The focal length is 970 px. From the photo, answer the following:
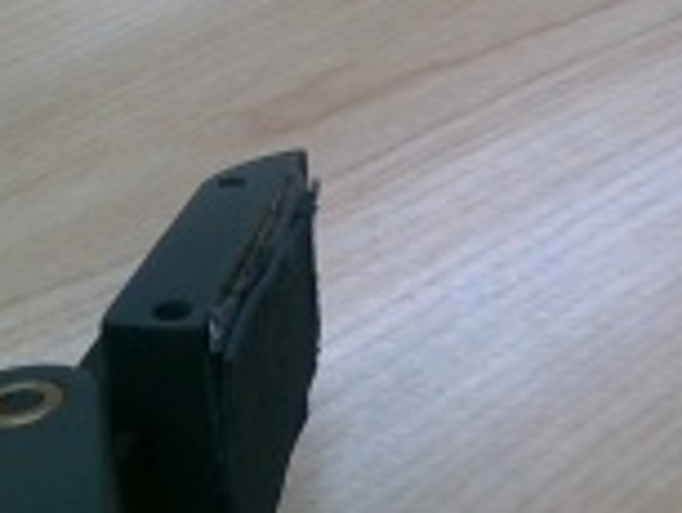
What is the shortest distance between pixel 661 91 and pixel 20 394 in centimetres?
12.1

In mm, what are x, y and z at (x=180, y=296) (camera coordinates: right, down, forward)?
(-12, 3, 79)

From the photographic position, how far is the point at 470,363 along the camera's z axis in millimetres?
137

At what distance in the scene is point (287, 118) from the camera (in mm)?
154

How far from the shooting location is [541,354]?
0.138 m

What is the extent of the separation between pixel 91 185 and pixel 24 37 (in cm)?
2.9

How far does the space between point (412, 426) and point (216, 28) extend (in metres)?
0.073

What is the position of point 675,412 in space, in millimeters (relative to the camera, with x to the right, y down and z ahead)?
(48, 22, 135)

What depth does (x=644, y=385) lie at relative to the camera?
0.448 ft

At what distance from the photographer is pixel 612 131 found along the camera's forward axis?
155mm

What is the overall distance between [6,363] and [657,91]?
0.109 metres

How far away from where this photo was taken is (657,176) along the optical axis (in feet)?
0.498

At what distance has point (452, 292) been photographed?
14.2 cm

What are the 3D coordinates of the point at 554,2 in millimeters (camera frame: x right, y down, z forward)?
(38, -45, 167)

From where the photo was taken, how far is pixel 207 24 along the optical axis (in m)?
0.161

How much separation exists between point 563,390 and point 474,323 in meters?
0.016

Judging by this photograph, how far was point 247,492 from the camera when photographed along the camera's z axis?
8.0cm
